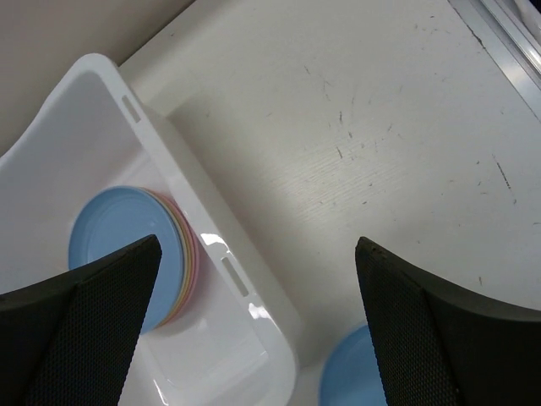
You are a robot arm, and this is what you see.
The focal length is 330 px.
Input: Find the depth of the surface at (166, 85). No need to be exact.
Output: 512 millimetres
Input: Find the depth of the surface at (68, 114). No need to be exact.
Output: 406 millimetres
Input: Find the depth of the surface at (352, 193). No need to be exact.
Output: 394 millimetres
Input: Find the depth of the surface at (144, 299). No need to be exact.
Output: 131 millimetres
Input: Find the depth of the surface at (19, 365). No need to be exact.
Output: 67 millimetres
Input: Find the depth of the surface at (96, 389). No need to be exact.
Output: 95 millimetres
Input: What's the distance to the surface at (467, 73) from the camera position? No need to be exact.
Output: 358 millimetres
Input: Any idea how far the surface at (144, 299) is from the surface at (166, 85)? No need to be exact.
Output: 457 millimetres
